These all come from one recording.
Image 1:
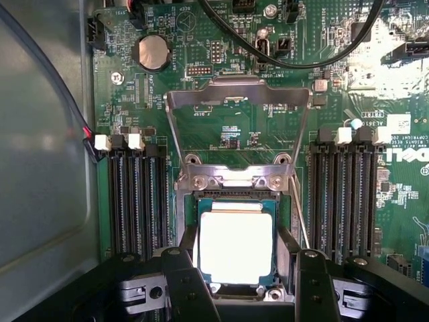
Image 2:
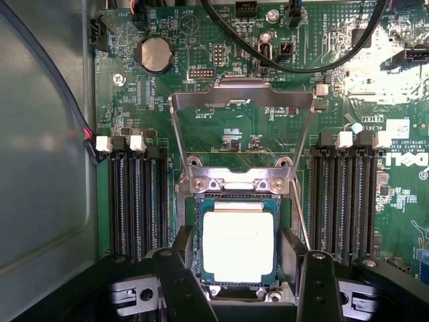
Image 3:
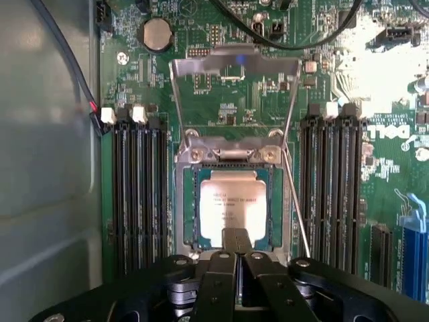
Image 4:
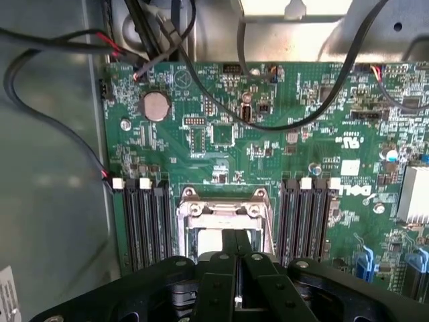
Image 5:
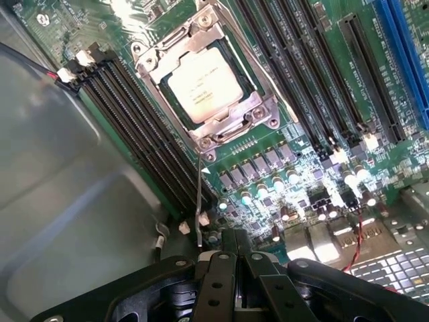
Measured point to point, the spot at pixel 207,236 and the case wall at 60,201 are 13.3 cm apart.
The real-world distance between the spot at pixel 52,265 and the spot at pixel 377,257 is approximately 21.1 cm.
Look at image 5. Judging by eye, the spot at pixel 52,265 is 13.6 cm from the camera.
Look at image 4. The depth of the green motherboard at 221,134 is 19.8 cm.
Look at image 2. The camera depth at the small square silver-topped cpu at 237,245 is 15.9 cm.
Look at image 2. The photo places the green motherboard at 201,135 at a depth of 16.5 cm.
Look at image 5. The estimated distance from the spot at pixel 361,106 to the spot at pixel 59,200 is 20.6 cm.
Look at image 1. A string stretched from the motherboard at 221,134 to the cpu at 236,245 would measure 6.7 cm.
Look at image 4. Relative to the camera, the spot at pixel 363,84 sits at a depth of 18.4 cm.
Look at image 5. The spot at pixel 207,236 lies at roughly 24.8 cm from the camera.
